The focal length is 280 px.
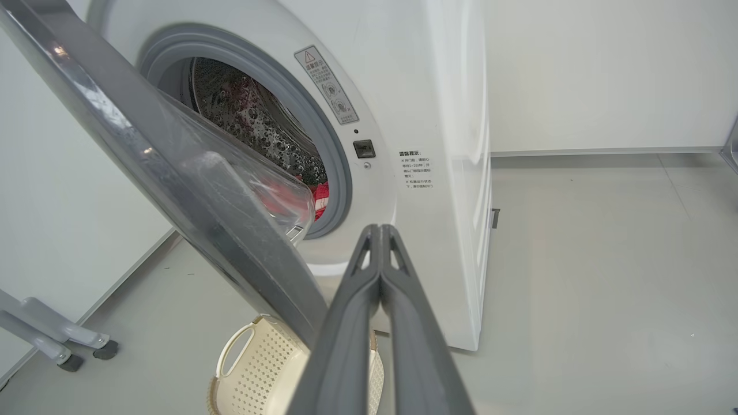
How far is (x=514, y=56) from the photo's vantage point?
2.157ft

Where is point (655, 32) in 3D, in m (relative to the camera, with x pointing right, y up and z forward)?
(0.586, 0.399, 0.527)

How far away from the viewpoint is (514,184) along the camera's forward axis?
90.5 cm

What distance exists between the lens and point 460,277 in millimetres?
388

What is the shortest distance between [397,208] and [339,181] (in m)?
0.079

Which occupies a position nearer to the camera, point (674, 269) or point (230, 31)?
point (230, 31)

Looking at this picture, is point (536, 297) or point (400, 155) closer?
point (400, 155)

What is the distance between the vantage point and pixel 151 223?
102.2 centimetres

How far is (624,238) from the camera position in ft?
2.097

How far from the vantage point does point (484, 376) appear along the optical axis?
0.512 m

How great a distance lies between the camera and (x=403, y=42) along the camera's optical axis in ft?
0.711

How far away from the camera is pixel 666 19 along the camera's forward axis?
1.663 feet

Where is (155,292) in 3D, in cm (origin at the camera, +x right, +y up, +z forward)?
(-77.2, -23.4, 100.0)

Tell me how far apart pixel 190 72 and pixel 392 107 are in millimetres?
287

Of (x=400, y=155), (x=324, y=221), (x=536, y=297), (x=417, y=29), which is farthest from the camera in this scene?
(x=536, y=297)

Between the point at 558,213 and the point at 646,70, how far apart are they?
0.364 metres

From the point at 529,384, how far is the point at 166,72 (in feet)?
2.315

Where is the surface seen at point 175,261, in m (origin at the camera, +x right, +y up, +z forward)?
(-0.784, -0.135, 1.126)

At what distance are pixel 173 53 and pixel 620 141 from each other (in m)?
0.944

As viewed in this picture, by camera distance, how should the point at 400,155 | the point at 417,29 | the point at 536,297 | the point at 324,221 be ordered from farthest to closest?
the point at 536,297 > the point at 324,221 > the point at 400,155 > the point at 417,29

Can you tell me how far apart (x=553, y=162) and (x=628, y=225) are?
34.0 centimetres

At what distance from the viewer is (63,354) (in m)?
0.771

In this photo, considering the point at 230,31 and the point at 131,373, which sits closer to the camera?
the point at 230,31
